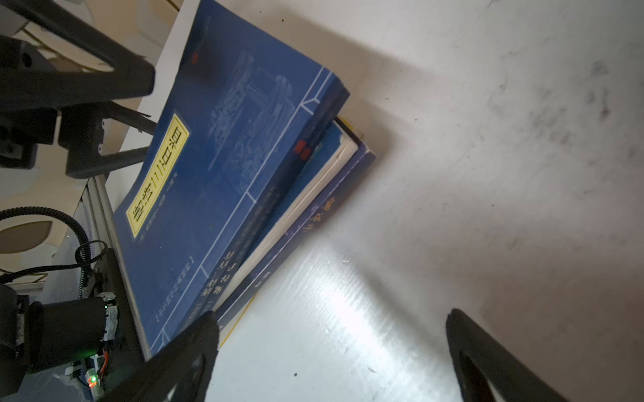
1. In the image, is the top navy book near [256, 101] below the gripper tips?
no
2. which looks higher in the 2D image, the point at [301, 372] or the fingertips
the fingertips
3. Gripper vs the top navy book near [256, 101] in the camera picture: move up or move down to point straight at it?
up
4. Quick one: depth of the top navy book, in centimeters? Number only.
13.2
